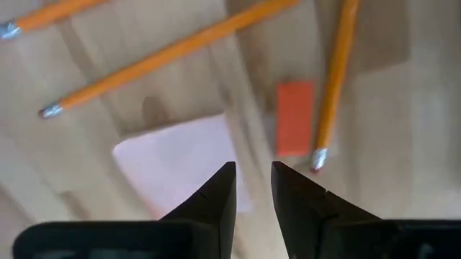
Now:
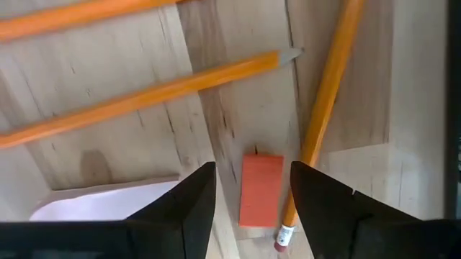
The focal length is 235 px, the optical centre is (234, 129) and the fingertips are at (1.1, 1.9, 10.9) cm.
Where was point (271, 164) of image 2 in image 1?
[302, 91]
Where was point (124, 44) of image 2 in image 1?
out of view
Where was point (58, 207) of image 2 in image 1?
[129, 144]
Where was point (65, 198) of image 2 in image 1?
[132, 137]
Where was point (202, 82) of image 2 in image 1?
[236, 22]
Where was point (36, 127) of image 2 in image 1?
[106, 80]
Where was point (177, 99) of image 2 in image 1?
[216, 41]
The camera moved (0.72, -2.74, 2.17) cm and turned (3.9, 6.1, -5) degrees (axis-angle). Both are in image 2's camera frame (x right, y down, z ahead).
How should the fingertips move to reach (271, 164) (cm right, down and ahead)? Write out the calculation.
Match in image 1: (302, 91)
Lens distortion: small
Without the rotation = (302, 91) rotated by (-3.9, -6.1, 5) degrees = (277, 113)
Parallax in y = 113 - 164 = -51 px
Pixels from centre = 113 - 129 = -16 px
Depth = (focal length * move down - pixels from centre * move ahead) / parallax = (235 * (-2.74) - (-16) * 2.17) / (-51) = (-643.9 - (-34.72)) / (-51) = -609.18 / (-51) = 11.9 cm
Right of the camera = (x - centre x) * depth / focal length = (271 - 234) * 11.9 / 235 = 1.9 cm
Down from the camera = (y - centre y) * depth / focal length = (164 - 129) * 11.9 / 235 = 1.8 cm
Offset = (right, down, depth) - fingertips = (1.9, 1.8, 11.9) - (1.1, 1.9, 10.9) = (0.8, -0.1, 1.0) cm
Between the fingers? maybe
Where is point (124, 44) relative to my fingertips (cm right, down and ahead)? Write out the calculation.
Match in image 1: out of view, so can't triangulate
Depth by eye ≈ 10.2 cm
Right of the camera = (x - centre x) * depth / focal length = (124 - 234) * 10.2 / 235 = -4.8 cm
Down from the camera = (y - centre y) * depth / focal length = (44 - 129) * 10.2 / 235 = -3.7 cm
Offset = (right, down, depth) - fingertips = (-4.8, -3.7, 10.2) - (1.1, 1.9, 10.9) = (-5.9, -5.6, -0.7) cm
Between the fingers? no
